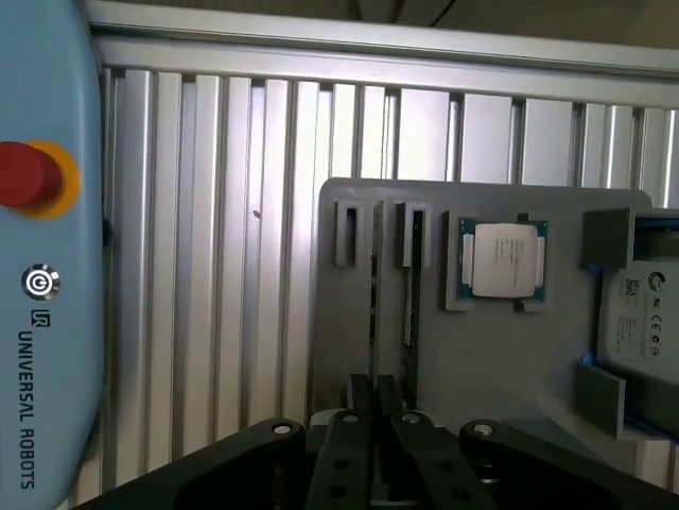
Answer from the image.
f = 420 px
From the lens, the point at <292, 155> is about 0.25 meters away.
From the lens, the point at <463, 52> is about 0.25 meters away.
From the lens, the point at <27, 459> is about 0.21 meters away.
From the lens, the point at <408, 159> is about 0.25 meters away.
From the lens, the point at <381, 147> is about 0.25 meters away.
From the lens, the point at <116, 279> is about 0.24 meters away.
